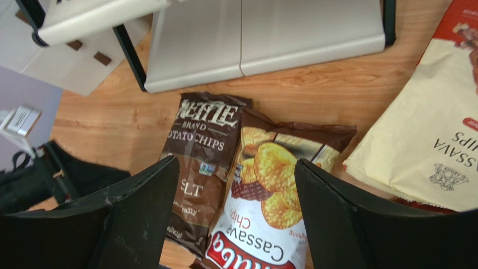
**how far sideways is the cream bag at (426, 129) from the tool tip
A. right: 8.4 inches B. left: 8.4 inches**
A. right: 8.4 inches

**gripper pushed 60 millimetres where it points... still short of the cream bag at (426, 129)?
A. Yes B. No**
A. Yes

